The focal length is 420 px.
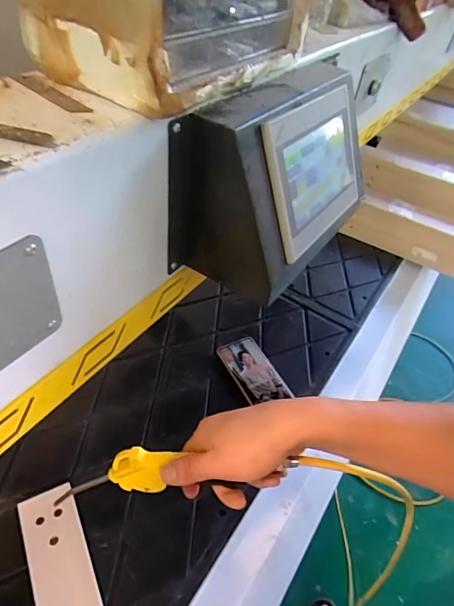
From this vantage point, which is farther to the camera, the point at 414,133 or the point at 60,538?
the point at 414,133

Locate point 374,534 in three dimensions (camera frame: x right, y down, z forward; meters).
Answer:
(0.490, 0.769, 1.390)

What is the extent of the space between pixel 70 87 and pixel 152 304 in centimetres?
23.3

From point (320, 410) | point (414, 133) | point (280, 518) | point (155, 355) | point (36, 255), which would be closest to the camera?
point (36, 255)

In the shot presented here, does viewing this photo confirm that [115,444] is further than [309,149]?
Yes

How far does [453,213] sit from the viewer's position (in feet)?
3.77

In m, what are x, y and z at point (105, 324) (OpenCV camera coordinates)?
(-0.125, 0.022, 0.429)

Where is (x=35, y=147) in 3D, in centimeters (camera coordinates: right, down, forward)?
(-13.1, -10.6, 28.5)

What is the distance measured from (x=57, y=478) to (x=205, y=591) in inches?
9.81

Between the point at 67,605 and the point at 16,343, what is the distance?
0.35 m

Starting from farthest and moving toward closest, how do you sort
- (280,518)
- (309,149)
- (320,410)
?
(280,518) → (309,149) → (320,410)

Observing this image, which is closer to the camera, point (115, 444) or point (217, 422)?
point (217, 422)

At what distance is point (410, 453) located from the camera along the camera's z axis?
0.35 m

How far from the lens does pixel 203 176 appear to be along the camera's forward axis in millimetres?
405

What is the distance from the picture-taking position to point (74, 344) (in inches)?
15.71

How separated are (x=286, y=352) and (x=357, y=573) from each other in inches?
40.06

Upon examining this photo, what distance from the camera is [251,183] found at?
15.59 inches

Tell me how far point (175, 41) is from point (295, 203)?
0.655 feet

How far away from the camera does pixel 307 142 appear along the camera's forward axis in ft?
1.53

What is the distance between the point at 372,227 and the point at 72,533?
0.93 meters

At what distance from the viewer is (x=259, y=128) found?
397 millimetres

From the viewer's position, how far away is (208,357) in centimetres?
76.4

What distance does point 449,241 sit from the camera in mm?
1056
